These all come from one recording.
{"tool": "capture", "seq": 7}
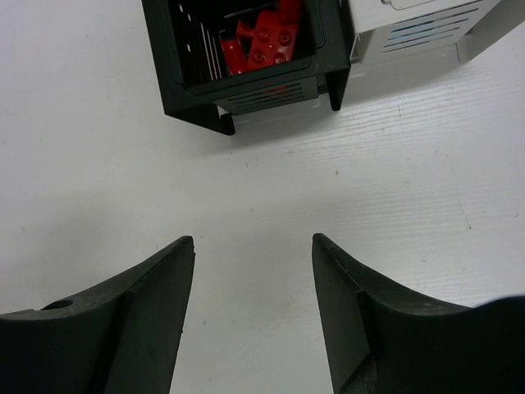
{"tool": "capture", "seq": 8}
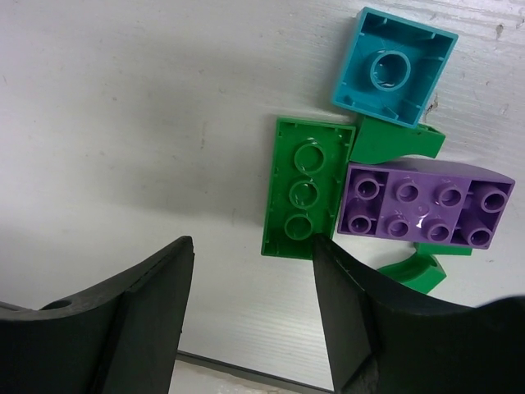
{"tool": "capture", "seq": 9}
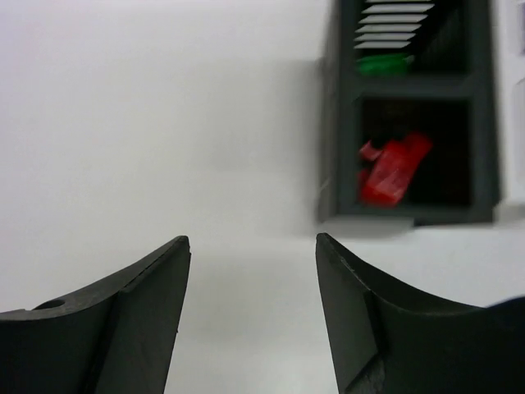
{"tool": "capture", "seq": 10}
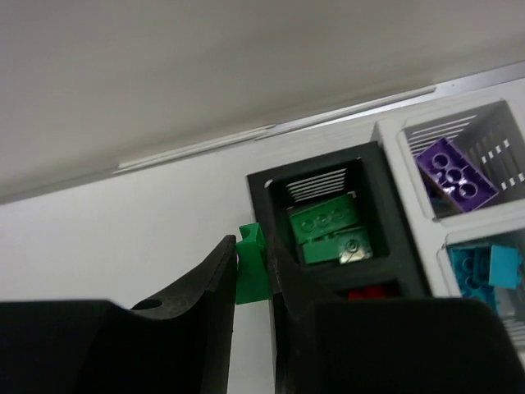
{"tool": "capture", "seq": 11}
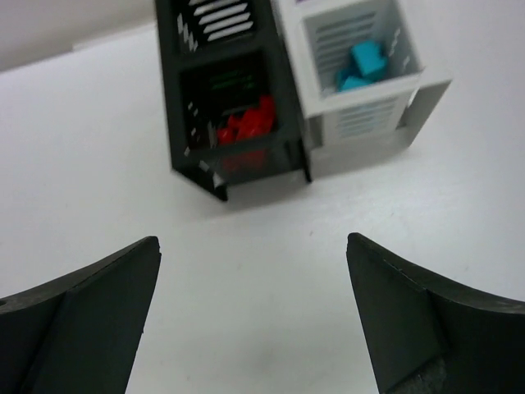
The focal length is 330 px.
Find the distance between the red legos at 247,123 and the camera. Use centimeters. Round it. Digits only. 32
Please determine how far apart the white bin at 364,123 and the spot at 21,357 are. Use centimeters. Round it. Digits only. 28
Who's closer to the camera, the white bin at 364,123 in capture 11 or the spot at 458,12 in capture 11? white bin at 364,123 in capture 11
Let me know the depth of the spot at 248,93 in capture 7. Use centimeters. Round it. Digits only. 18
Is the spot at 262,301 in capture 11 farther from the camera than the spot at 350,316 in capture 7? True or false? True.
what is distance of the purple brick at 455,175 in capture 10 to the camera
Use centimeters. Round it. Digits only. 27
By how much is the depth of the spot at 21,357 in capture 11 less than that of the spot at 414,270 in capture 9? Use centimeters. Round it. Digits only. 27
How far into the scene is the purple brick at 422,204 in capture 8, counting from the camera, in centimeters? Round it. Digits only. 13
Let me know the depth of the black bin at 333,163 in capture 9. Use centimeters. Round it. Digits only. 22
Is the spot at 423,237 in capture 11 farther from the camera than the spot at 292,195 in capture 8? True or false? True.
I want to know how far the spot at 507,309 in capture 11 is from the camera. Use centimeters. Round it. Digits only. 6
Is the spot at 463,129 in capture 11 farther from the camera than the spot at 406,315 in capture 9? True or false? True.
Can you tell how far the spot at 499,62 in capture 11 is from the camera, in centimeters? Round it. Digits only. 35
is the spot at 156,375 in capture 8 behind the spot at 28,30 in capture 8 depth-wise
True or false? False.
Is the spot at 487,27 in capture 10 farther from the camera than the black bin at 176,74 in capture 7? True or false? True.
